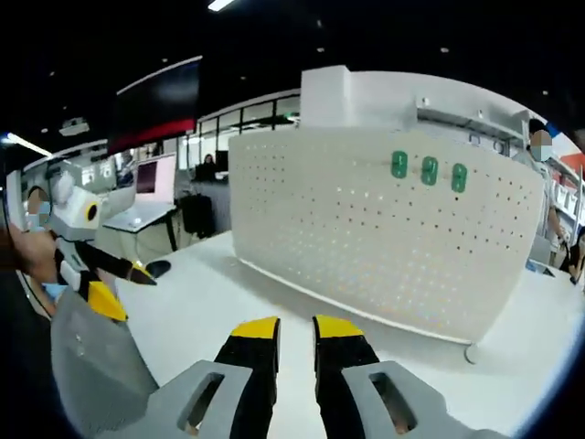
| the spot at pixel (391, 261) depth value | 31.2 centimetres. |
| sensor-to-spot at pixel (258, 285) distance | 47.0 centimetres. |
| estimated 3D distance, the spot at pixel (391, 261) to the spot at pixel (360, 198) | 12.6 centimetres. |
| viewer distance to the spot at pixel (174, 178) | 71.1 centimetres. |
| distance from camera to the spot at pixel (435, 314) | 27.7 centimetres. |
